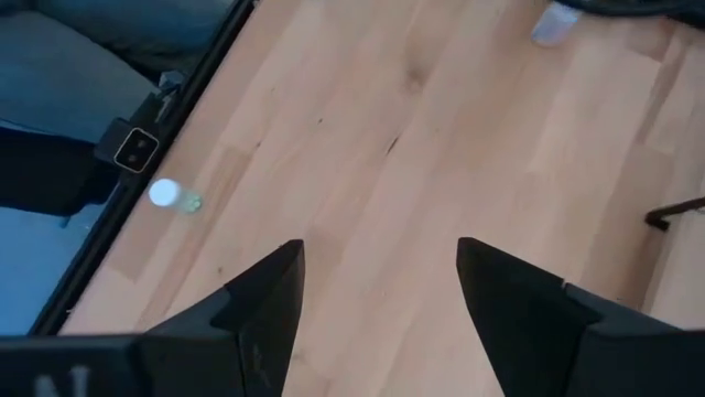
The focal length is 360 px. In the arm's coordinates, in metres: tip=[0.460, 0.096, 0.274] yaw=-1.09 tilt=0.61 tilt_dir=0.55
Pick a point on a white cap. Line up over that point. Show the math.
White cap: at (165, 191)
Spot straight below the gripper: (372, 279)
Offset right in the picture ≈ -0.201 m
Offset up in the picture ≈ 0.080 m
Picture right, in the arm's axes = (cos(yaw), sin(yaw)) = (cos(-1.09), sin(-1.09)) = (0.462, -0.887)
Picture up, in the arm's axes = (-sin(yaw), cos(yaw)) = (0.887, 0.462)
Move = offset right · picture right + offset up · picture up = -0.201 · (0.462, -0.887) + 0.080 · (0.887, 0.462) = (-0.022, 0.215) m
Target = tip + move = (0.460, 0.096) + (-0.022, 0.215) = (0.438, 0.311) m
Distance to move = √((-0.022)² + 0.215²) = 0.216 m
Lined up to begin with (within 0.02 m)? 0.216 ≥ 0.02, so no
